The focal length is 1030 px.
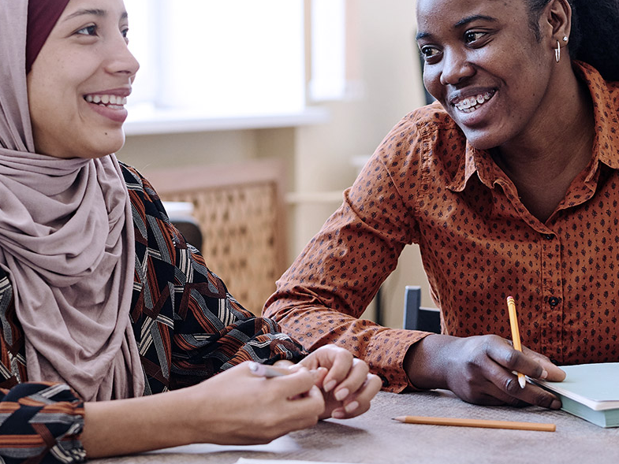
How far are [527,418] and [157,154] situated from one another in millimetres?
2161

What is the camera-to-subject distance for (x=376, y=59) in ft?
13.3

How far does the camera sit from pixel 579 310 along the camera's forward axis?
4.73ft

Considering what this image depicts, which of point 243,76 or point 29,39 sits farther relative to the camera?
point 243,76

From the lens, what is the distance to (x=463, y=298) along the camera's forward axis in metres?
1.51

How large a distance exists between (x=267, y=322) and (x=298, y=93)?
89.7 inches

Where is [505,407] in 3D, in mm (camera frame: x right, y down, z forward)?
(226, 204, 1186)

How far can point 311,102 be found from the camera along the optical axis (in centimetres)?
369

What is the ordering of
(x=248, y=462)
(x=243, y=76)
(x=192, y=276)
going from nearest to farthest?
(x=248, y=462) → (x=192, y=276) → (x=243, y=76)

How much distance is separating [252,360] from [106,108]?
37 cm

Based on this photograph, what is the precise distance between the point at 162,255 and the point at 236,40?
229 centimetres

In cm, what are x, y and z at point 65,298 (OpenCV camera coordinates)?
(-29, 8, 126)

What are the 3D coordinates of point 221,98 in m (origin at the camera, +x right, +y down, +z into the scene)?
(-0.30, -0.46, 3.58)

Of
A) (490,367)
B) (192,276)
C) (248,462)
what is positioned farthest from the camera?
(192,276)

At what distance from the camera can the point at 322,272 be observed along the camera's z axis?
4.92ft

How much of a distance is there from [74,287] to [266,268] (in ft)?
7.76

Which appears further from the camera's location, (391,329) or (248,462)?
(391,329)

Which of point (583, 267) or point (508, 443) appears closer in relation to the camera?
point (508, 443)

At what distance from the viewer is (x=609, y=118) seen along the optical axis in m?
1.48

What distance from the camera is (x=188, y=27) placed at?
3.47m

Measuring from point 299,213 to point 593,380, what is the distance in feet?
8.42

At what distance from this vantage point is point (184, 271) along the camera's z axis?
1.40 m

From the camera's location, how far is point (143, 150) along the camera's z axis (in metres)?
3.07
